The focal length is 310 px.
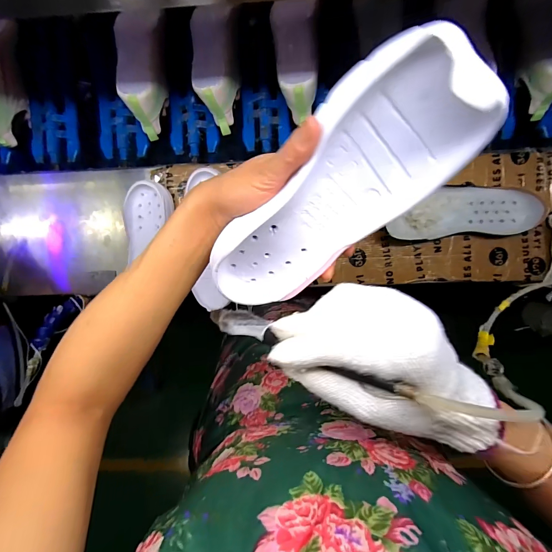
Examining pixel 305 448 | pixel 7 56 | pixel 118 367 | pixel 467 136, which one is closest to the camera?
pixel 467 136

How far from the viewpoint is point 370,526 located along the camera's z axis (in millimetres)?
159

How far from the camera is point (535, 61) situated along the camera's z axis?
1.759 feet

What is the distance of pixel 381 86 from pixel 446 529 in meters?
0.248

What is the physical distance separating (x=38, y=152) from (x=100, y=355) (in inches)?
22.26

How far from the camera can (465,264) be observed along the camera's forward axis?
22.81 inches

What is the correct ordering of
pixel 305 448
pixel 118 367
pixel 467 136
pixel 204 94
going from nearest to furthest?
pixel 467 136, pixel 305 448, pixel 118 367, pixel 204 94

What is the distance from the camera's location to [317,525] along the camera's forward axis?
160 mm

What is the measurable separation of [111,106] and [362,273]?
1.884ft

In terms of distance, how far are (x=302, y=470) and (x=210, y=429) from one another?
0.741 feet

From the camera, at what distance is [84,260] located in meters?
0.621

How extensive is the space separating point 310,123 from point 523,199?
0.529 metres

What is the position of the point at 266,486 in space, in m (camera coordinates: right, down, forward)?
(-0.006, 0.127, 0.189)

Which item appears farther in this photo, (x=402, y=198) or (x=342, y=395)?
(x=402, y=198)

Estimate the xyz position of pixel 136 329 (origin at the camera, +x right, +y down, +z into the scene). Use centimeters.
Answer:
(-11.9, 4.5, 26.6)

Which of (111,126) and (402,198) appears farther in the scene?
(111,126)

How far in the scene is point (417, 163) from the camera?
0.707ft

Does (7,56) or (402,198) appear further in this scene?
(7,56)

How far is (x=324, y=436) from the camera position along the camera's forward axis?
24.1cm

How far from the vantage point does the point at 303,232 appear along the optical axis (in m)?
0.255

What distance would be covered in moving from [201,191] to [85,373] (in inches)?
6.80

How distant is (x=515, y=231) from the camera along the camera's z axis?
54.3 centimetres

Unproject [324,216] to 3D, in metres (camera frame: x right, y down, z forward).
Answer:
(0.038, -0.047, 0.247)
